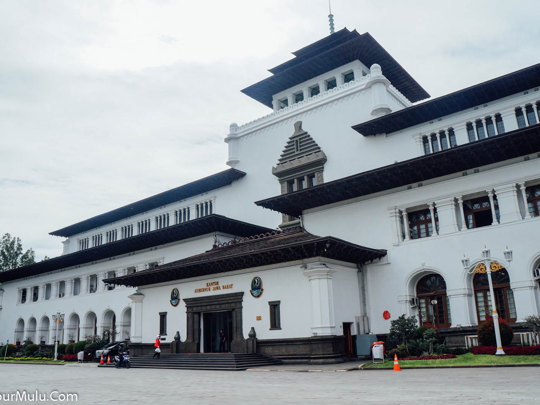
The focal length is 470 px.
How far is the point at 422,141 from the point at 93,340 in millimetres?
30689

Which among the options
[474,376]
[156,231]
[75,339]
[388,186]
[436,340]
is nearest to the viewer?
[474,376]

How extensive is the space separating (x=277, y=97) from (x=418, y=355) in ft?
80.7

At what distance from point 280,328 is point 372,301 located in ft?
18.5

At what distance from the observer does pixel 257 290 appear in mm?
26281

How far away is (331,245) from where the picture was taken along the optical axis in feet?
78.4

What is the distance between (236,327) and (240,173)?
1492 centimetres

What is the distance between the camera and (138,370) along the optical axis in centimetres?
2540

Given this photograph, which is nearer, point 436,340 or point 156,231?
point 436,340

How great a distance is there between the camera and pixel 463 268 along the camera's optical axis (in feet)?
77.6

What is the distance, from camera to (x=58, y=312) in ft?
154

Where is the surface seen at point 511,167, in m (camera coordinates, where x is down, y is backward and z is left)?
(-1.75, -23.40, -12.06)

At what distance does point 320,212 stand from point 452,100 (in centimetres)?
1027

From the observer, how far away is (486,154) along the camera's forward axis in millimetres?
23583

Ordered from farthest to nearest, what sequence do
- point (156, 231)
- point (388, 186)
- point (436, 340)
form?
1. point (156, 231)
2. point (388, 186)
3. point (436, 340)

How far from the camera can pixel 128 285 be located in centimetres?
3375

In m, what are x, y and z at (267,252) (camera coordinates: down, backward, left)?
(2.72, -25.30, 0.12)

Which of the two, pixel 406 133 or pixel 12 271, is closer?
pixel 406 133

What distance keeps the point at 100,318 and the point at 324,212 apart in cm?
2551

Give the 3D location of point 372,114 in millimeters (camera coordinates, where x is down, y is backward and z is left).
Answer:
(-5863, -31018, -6822)

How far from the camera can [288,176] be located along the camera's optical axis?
35001mm

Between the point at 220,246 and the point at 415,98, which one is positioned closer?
the point at 220,246

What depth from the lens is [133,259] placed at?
139ft
